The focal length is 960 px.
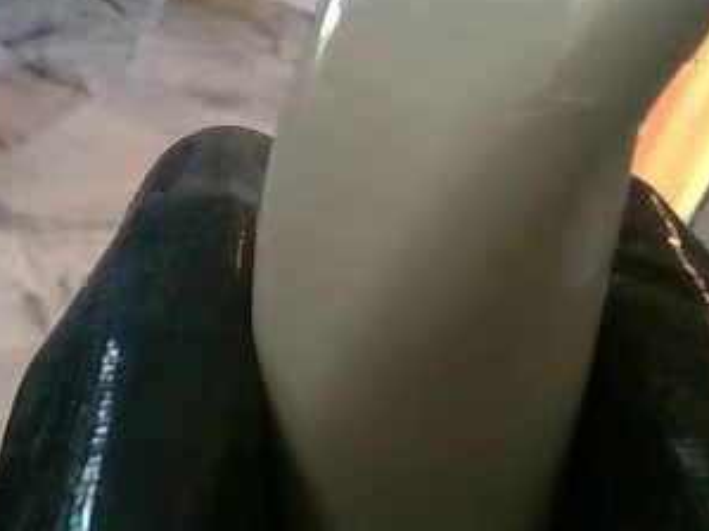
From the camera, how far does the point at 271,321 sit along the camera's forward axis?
0.204ft

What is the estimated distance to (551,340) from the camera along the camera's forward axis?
0.192ft

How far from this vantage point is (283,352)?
0.06 metres

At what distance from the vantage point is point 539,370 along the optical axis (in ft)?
0.20

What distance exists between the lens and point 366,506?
2.43 inches

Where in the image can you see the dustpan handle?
(454, 221)

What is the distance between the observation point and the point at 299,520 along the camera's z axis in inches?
2.48

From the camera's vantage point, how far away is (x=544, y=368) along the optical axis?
59 millimetres

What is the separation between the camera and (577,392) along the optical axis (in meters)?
0.06
